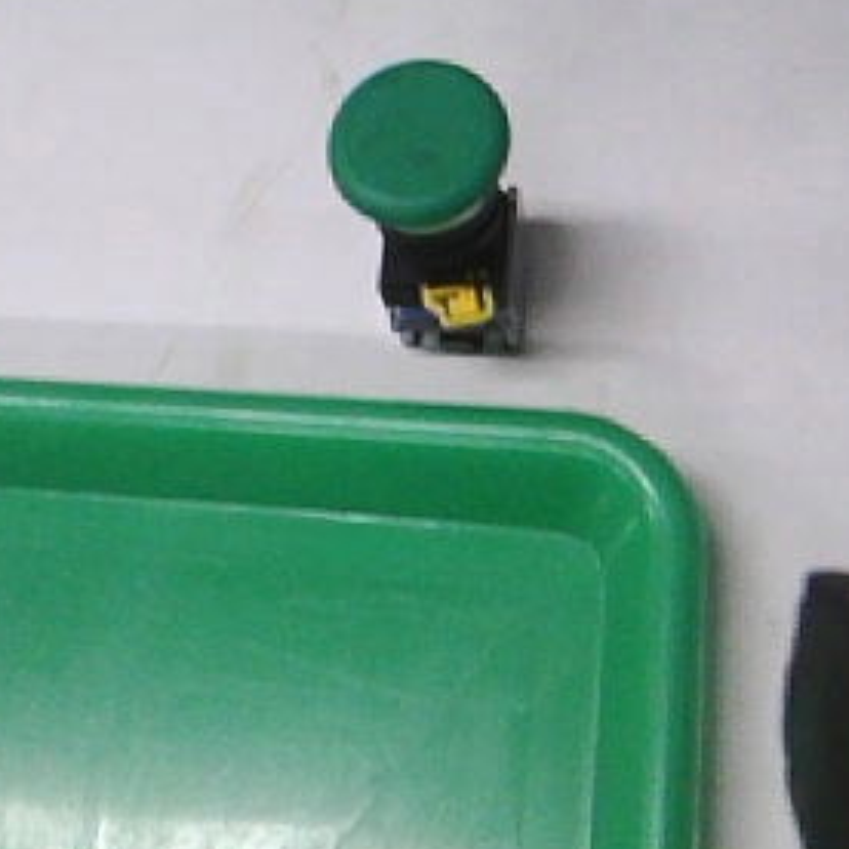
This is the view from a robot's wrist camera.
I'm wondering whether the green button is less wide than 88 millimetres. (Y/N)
Y
